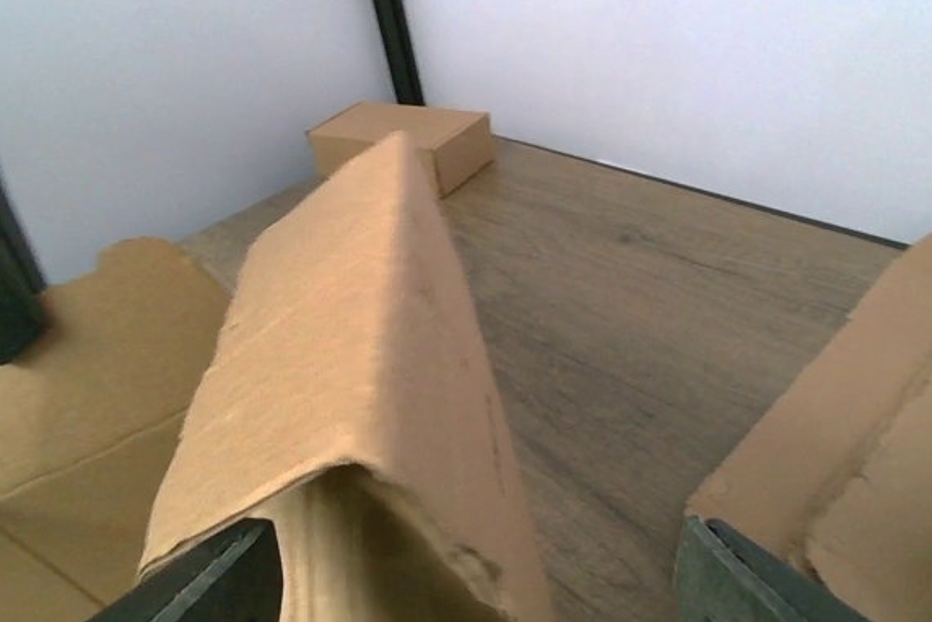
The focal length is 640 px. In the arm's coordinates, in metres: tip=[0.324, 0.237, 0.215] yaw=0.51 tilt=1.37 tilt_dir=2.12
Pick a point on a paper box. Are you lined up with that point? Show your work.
Paper box: at (857, 481)
Spot straight below the gripper: below the picture
Offset right in the picture ≈ 0.154 m
Offset up in the picture ≈ 0.143 m
Picture right, in the arm's axes = (cos(yaw), sin(yaw)) = (cos(0.51), sin(0.51)) = (0.873, 0.488)
Picture up, in the arm's axes = (-sin(yaw), cos(yaw)) = (-0.488, 0.873)
Move = offset right × picture right + offset up × picture up = 0.154 × (0.873, 0.488) + 0.143 × (-0.488, 0.873) = (0.065, 0.200) m
New position = tip + move = (0.324, 0.237) + (0.065, 0.200) = (0.389, 0.437) m
Length of the move = √(0.065² + 0.200²) = 0.210 m
Lined up (within 0.02 m)? 0.210 ≥ 0.02, so no
